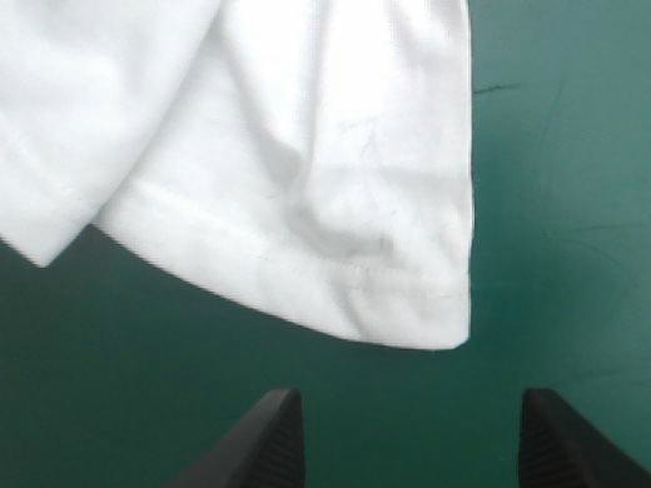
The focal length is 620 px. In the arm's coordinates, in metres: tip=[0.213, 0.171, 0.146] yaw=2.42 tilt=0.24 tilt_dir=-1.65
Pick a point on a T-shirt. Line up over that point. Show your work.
T-shirt: at (287, 164)
Spot straight below the gripper: (433, 345)
Error right in the picture ≈ -0.043 m
Error up in the picture ≈ 0.052 m
Picture right, in the arm's axes = (cos(yaw), sin(yaw)) = (cos(2.42), sin(2.42)) = (-0.751, 0.661)
Picture up, in the arm's axes = (-sin(yaw), cos(yaw)) = (-0.661, -0.751)
Move = error right × picture right + error up × picture up = -0.043 × (-0.751, 0.661) + 0.052 × (-0.661, -0.751) = (-0.002, -0.067) m
Target = tip + move = (0.213, 0.171) + (-0.002, -0.067) = (0.211, 0.104) m
Length of the move = √((-0.002)² + (-0.067)²) = 0.067 m
Lined up before the move (within 0.02 m)? 0.067 ≥ 0.02, so no
